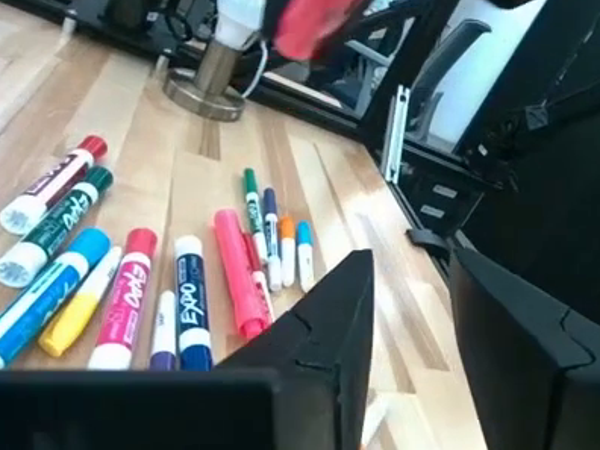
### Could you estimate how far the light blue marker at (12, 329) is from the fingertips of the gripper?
Around 202 mm

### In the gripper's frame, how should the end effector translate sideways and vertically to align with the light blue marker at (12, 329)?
Left 168 mm, then down 76 mm

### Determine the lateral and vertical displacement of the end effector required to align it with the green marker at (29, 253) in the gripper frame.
Left 188 mm, then down 63 mm

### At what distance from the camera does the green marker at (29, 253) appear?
Around 252 mm

